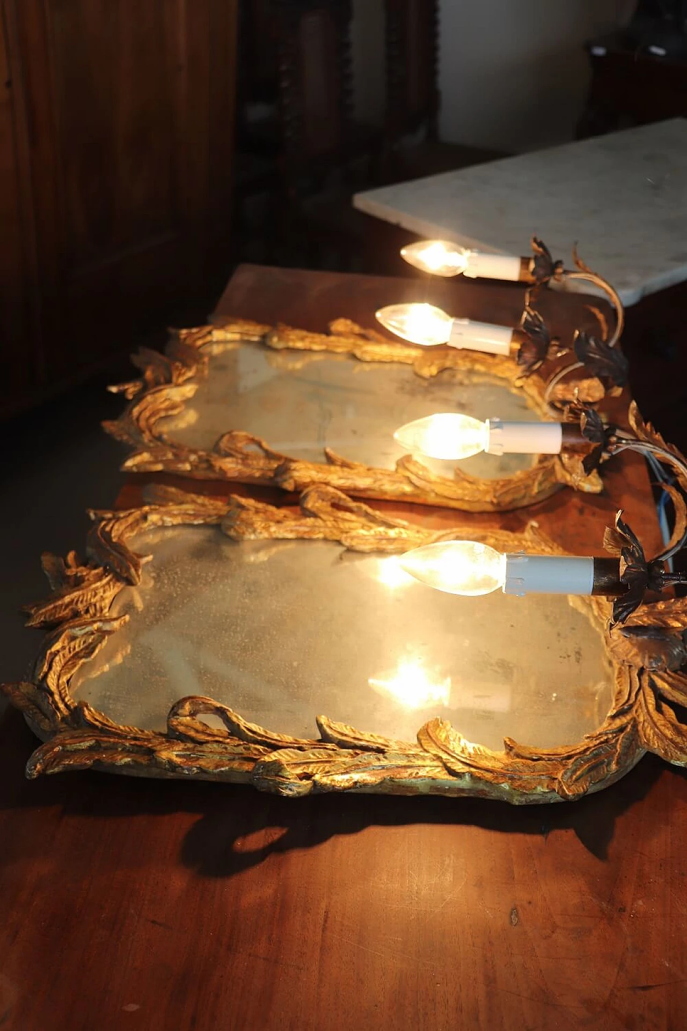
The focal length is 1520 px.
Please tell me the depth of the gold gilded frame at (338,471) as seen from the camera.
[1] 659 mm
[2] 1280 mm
2
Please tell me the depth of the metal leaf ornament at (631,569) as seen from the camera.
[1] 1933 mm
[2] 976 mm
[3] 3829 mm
2
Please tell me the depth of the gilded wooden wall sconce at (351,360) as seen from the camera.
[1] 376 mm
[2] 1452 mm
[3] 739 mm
2
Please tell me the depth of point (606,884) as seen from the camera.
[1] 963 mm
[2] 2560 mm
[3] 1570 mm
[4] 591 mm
1
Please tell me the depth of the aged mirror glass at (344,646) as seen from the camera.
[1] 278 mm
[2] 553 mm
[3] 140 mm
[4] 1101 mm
4
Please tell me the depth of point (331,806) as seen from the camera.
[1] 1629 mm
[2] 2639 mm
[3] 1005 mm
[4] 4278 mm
3
